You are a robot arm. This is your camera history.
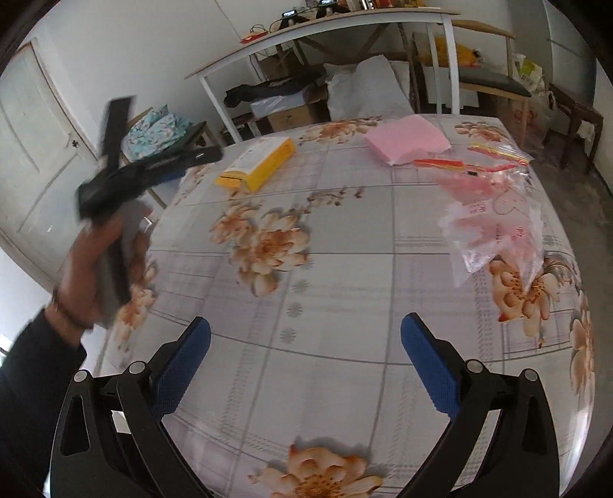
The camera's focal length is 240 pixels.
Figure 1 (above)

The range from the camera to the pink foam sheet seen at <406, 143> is twenty-six centimetres.
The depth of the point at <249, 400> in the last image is seventeen centimetres.
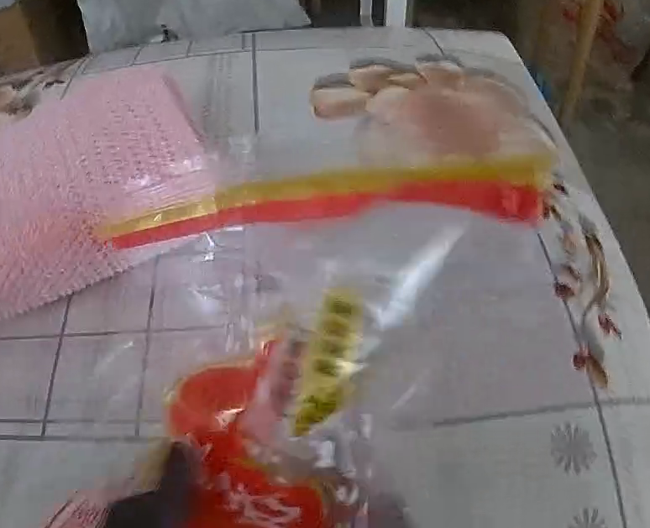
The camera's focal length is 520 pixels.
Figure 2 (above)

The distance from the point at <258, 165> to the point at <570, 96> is ninety-seven centimetres.
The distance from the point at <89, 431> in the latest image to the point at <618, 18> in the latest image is one hundred forty centimetres.
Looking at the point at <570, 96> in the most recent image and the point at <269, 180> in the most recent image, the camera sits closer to the point at <269, 180> in the most recent image.
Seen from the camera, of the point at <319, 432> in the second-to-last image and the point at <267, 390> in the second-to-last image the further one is the point at <267, 390> in the second-to-last image.
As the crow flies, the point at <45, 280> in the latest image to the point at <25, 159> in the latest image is five centimetres.
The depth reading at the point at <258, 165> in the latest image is twenty centimetres.
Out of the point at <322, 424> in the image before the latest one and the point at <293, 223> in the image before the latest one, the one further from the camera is the point at <293, 223> in the image before the latest one.
